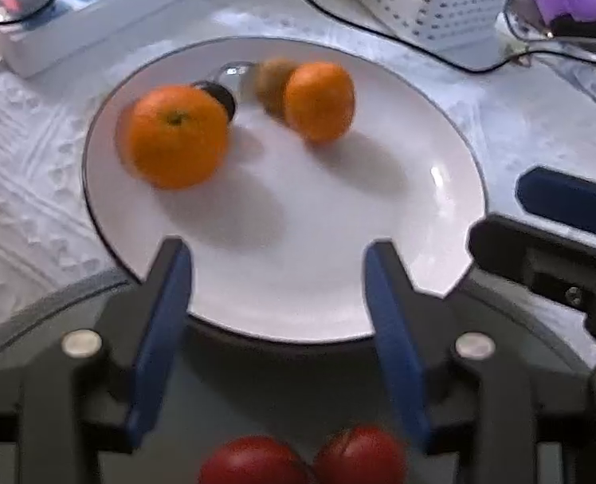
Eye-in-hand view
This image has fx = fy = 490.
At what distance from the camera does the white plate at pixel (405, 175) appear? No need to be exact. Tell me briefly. Approximately 0.24 m.
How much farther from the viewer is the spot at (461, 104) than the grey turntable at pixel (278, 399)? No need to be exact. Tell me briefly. Close to 0.12 m.
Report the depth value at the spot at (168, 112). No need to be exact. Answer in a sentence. It's roughly 0.19 m from the lens.
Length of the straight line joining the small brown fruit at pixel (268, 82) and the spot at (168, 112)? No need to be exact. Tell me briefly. About 0.07 m.
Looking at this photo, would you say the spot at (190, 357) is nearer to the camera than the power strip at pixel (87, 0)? Yep
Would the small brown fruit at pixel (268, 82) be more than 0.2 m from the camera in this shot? Yep
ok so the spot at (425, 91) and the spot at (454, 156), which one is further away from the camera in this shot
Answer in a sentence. The spot at (425, 91) is further away.
